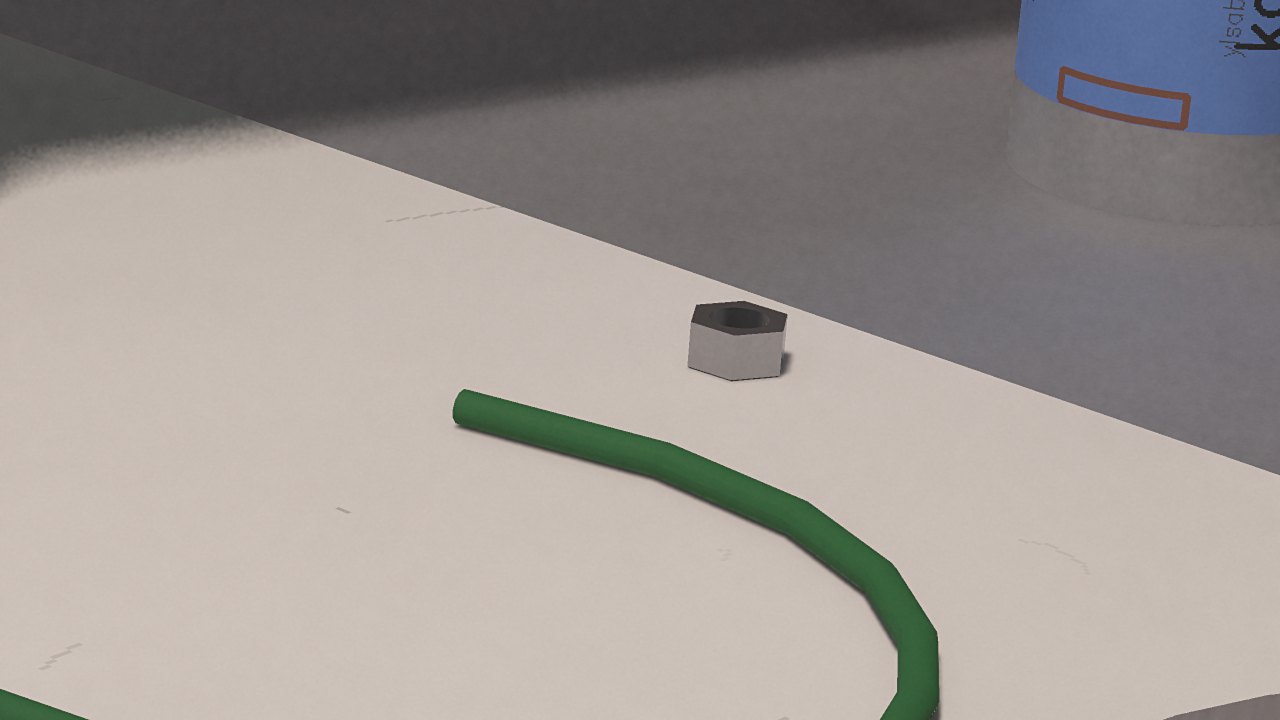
Q: What is the distance between the nut @ (737,340) and the spot at pixel (305,382), measured point to point? Reply in plain English.
A: Estimated: 5.9 centimeters.
Q: Could you tell me how far apart the spot at pixel (1275,211) and the spot at pixel (934,688) really are? Reply in plain English.
A: Around 20.6 centimeters.
Q: Looking at this photo, would you say the spot at pixel (1035,22) is nearer to the camera than the spot at pixel (169,412)? Reply YES or NO.
A: NO
Q: i need the depth for the nut @ (737,340)
Reply in plain English.
A: The depth is 53.8 centimeters.
Q: what depth is the spot at pixel (944,306) at
Reply in plain English.
A: The spot at pixel (944,306) sits about 57.8 centimeters away.
Q: What's the distance to the spot at pixel (934,688) from the camera position? Reply in plain English.
A: Approximately 44.1 centimeters.
Q: which one closer to camera, the spot at pixel (305,382) or the spot at pixel (1198,218)? Reply in plain English.
A: The spot at pixel (305,382) is closer to the camera.
